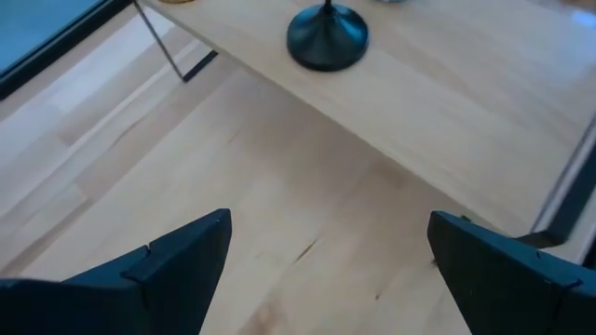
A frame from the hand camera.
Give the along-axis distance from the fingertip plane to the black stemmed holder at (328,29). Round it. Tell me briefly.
That'd be 16 cm.
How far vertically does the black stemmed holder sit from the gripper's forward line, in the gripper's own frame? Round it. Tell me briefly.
About 8 cm up.
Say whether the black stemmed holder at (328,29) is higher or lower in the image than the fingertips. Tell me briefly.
The black stemmed holder at (328,29) is higher in the image.
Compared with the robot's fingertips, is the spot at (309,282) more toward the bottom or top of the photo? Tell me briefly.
The spot at (309,282) is nearer the bottom of the photo than the robot's fingertips.
